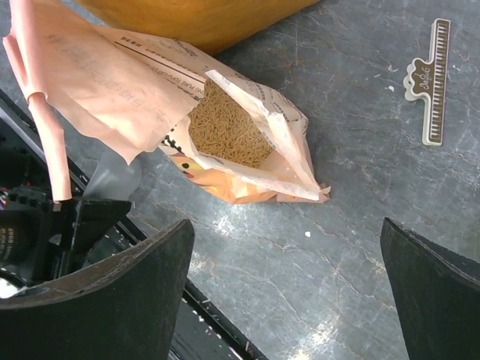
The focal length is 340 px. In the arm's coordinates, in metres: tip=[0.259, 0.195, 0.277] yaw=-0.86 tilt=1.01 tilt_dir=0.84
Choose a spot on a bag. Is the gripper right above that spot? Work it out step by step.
Bag: pixel (122, 80)
Where the gripper would land: (333, 226)
Offset right in the image ≈ -0.122 m
Offset up in the image ≈ 0.101 m
Image right, in the arm's axes = (cos(yaw), sin(yaw)) = (cos(-0.86), sin(-0.86)) = (0.652, -0.758)
Image up, in the arm's axes = (-sin(yaw), cos(yaw)) = (0.758, 0.652)
Move = offset right × image right + offset up × image up = -0.122 × (0.652, -0.758) + 0.101 × (0.758, 0.652) = (-0.003, 0.158) m
Target = tip + move = (0.259, 0.195) + (-0.003, 0.158) = (0.256, 0.353) m
Distance to move = √((-0.003)² + 0.158²) = 0.158 m
Lined up (within 0.02 m)? 0.158 ≥ 0.02, so no
